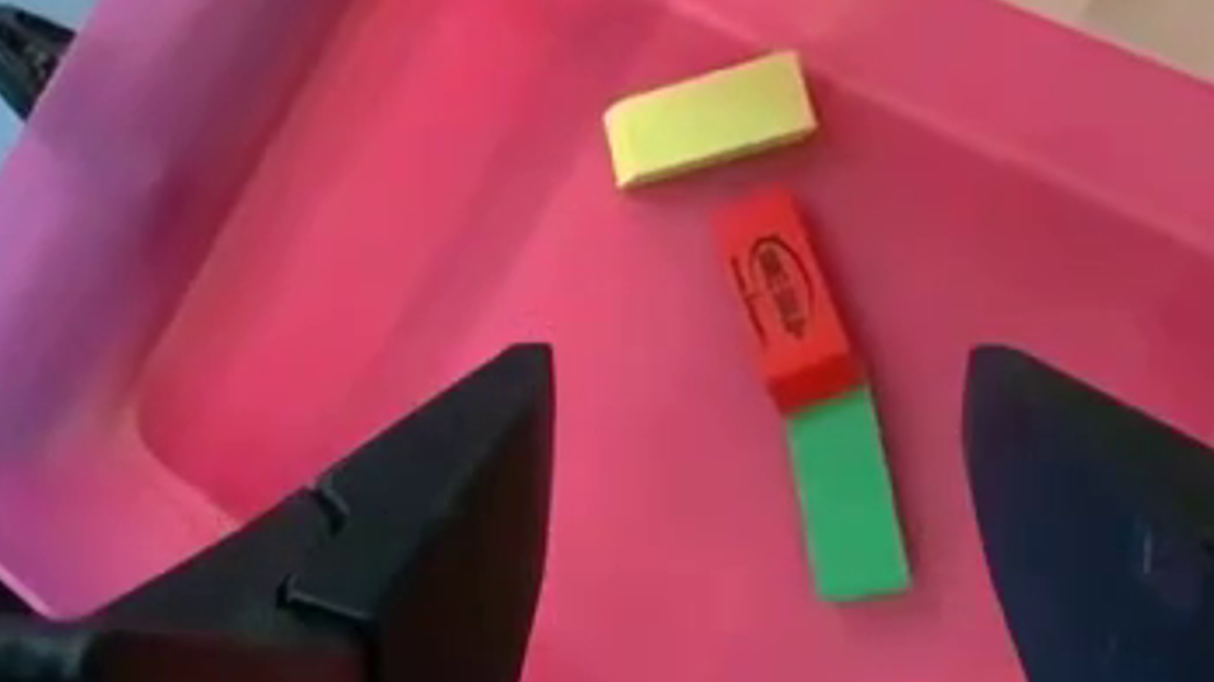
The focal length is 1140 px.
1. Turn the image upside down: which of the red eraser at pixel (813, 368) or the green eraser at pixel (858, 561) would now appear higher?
the green eraser
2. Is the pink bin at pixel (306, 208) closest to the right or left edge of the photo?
left
